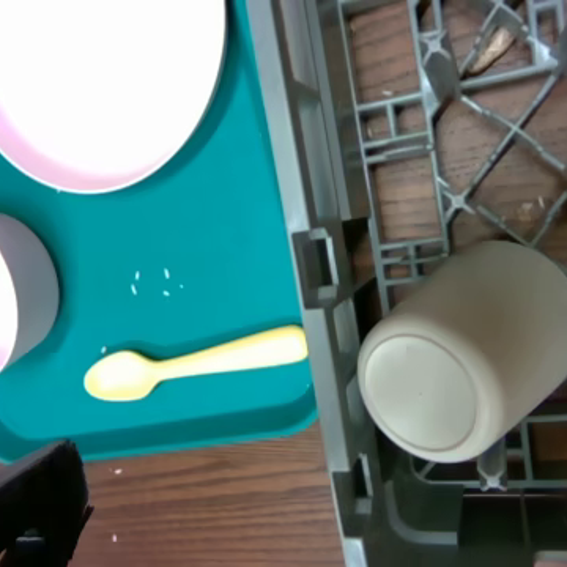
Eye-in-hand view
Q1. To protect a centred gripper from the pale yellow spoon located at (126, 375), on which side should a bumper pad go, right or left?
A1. left

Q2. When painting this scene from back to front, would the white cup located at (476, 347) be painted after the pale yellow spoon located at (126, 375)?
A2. yes

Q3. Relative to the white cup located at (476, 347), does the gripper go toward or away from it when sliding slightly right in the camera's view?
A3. toward

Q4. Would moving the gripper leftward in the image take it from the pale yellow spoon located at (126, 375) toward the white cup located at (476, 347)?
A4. no

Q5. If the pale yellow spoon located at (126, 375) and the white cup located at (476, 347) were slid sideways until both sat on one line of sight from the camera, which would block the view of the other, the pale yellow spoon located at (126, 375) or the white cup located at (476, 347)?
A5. the white cup

